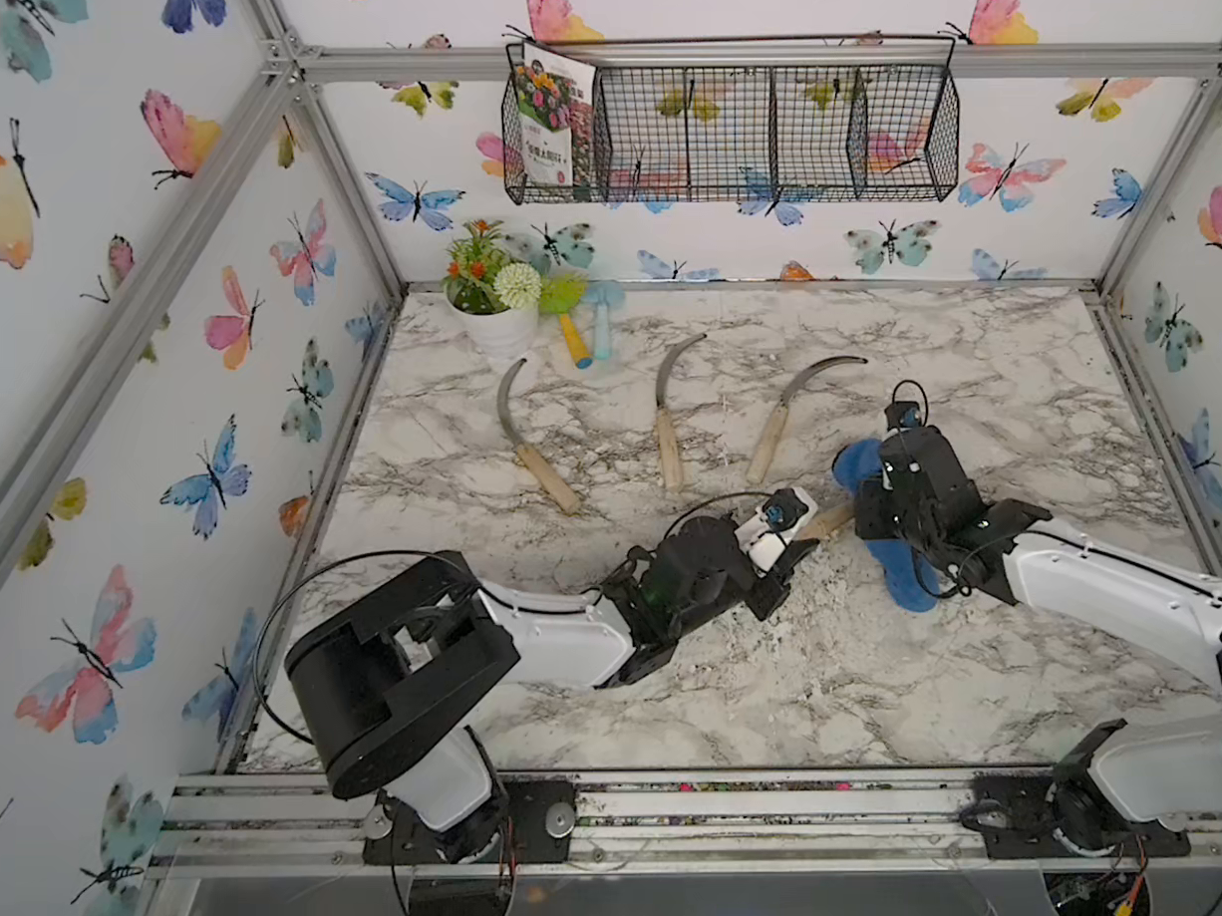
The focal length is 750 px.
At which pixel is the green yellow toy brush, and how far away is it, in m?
(561, 297), 1.197 m
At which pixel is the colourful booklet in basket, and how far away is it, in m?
(553, 93), 0.891 m
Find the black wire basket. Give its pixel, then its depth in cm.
(879, 114), 98.6 cm
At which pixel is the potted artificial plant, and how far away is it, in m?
(492, 293), 1.023 m
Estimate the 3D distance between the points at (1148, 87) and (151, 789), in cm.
140.5
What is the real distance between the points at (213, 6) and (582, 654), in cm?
81.8
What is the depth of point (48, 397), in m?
0.604
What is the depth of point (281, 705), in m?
0.833
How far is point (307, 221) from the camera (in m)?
1.038
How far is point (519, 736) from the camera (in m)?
0.810
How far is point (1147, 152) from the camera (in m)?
1.067
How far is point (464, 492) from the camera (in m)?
0.992
